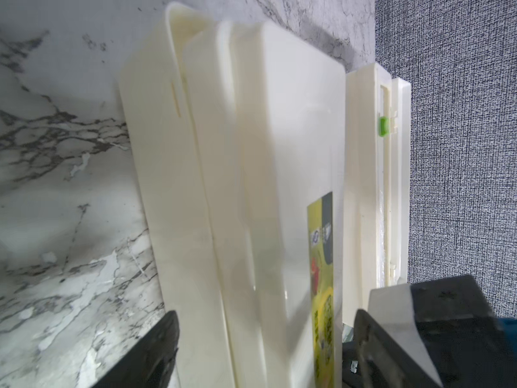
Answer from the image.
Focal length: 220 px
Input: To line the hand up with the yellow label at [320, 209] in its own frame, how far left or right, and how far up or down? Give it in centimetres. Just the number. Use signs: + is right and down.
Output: 2.9, -3.6
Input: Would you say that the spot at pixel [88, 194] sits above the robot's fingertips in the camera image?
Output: yes
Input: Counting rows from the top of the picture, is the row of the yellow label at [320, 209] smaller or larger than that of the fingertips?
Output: smaller
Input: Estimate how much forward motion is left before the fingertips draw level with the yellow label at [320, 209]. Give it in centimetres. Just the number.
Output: 2.9
